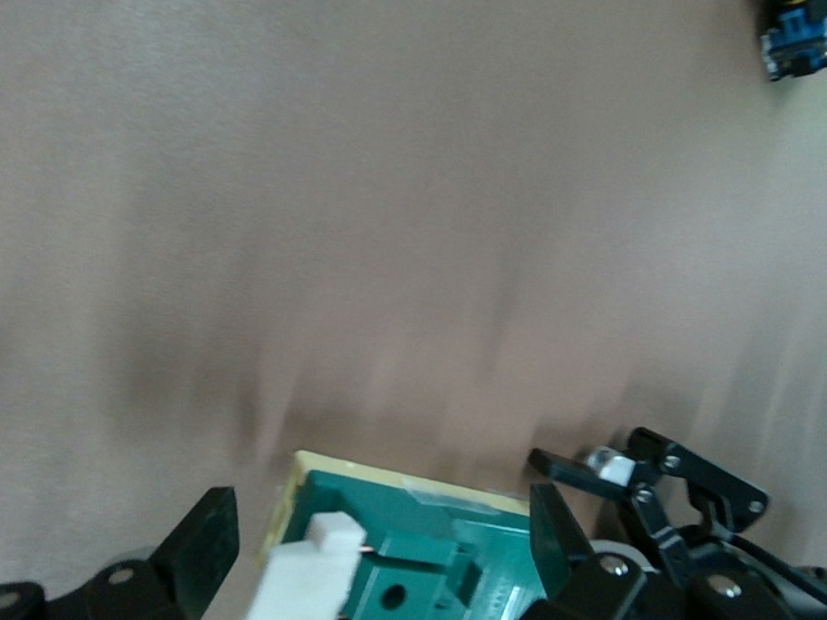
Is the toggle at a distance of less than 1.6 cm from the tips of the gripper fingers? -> No
